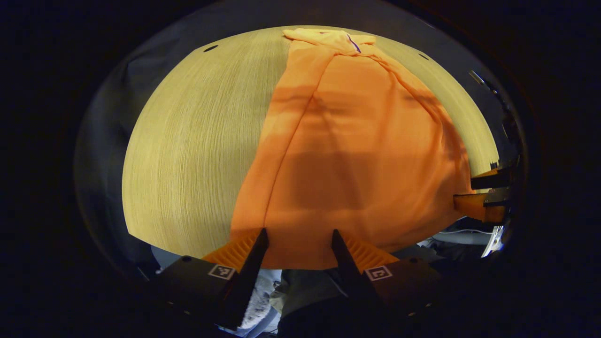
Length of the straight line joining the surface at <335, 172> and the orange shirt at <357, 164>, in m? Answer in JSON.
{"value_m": 0.026}
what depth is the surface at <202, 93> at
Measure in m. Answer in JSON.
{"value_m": 0.184}
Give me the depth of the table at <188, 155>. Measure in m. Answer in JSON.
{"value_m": 0.159}
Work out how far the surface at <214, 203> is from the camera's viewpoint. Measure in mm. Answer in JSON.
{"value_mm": 150}
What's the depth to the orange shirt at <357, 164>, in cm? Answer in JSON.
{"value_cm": 15.7}
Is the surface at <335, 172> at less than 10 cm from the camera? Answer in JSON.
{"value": false}
